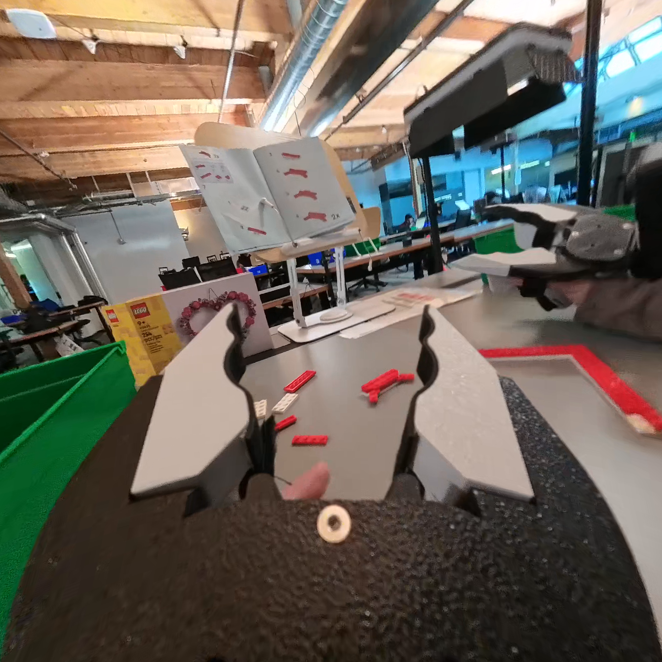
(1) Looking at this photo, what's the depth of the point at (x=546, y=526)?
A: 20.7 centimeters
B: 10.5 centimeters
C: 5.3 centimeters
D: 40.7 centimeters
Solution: C
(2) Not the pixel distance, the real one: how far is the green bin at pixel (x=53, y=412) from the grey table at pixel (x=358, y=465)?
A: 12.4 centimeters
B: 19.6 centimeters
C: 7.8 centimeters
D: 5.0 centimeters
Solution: B
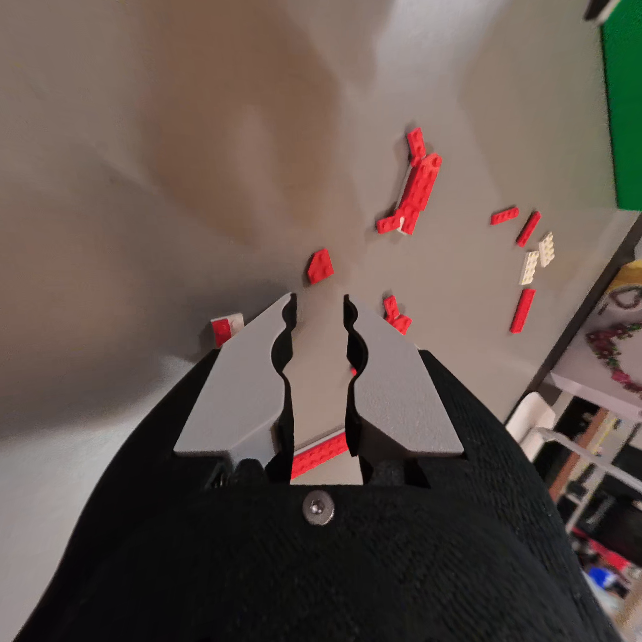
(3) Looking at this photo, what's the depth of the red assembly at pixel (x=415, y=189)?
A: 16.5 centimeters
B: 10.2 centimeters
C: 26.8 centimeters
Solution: A
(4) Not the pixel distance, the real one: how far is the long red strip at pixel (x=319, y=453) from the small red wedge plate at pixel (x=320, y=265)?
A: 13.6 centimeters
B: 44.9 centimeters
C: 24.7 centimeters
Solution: A
